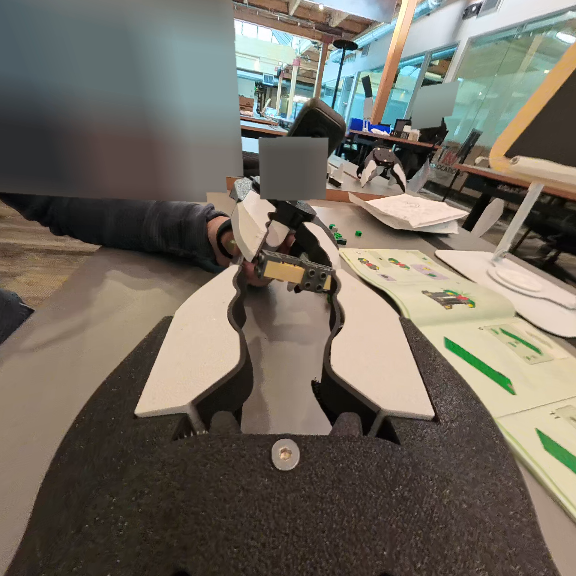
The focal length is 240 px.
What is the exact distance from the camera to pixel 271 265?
142mm

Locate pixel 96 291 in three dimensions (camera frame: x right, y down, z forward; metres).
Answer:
(-0.193, 0.003, 0.243)

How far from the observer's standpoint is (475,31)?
398.0cm

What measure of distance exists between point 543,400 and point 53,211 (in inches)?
20.83

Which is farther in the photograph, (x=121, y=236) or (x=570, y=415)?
(x=121, y=236)

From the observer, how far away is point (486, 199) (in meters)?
1.98

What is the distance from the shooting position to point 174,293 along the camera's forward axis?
0.26 m

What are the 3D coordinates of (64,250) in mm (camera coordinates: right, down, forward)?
(-1308, -220, 1415)

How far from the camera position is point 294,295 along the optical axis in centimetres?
28.7

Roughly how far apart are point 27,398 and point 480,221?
2.83m

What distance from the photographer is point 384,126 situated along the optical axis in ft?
10.99

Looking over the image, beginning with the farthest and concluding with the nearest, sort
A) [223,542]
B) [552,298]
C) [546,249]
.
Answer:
[546,249], [552,298], [223,542]

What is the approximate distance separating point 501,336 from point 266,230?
0.979 feet

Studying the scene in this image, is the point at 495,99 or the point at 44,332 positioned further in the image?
the point at 495,99

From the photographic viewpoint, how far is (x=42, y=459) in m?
0.13

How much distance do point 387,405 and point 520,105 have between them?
5.54 metres

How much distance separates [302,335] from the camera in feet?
0.77
